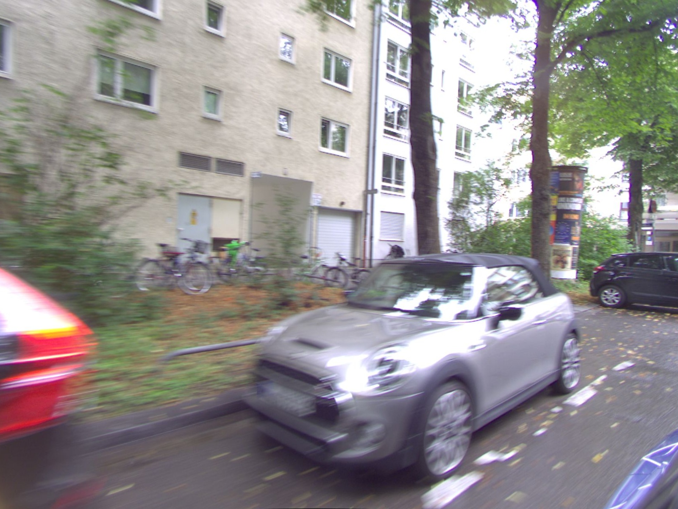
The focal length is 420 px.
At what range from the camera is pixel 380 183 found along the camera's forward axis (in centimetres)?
2017

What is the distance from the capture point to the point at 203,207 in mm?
14002

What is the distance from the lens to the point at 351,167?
18764 mm

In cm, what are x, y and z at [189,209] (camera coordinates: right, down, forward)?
(-497, -144, 1370)

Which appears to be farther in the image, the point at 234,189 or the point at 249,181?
the point at 249,181

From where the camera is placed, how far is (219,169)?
14303 mm

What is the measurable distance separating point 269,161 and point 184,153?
3297 mm

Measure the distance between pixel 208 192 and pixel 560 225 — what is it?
39.6 ft

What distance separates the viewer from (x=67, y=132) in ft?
19.3

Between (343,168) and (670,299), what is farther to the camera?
(343,168)

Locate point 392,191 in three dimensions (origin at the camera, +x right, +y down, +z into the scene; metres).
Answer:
(2.60, -3.02, 20.92)

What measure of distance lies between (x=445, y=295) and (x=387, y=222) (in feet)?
53.3

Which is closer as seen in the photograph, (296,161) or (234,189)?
(234,189)

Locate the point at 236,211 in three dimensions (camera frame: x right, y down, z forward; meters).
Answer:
(-3.72, -1.49, 14.95)

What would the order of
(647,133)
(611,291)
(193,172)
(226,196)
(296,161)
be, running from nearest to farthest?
1. (611,291)
2. (193,172)
3. (226,196)
4. (296,161)
5. (647,133)

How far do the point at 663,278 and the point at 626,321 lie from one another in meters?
2.75

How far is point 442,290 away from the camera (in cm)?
487

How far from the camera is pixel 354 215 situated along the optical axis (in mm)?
19763

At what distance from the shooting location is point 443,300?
4.82 meters

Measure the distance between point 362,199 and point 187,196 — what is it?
8416 millimetres

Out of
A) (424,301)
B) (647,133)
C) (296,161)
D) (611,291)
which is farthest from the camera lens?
(647,133)

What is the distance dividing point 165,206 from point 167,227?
644 mm

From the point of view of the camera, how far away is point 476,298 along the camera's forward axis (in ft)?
14.6
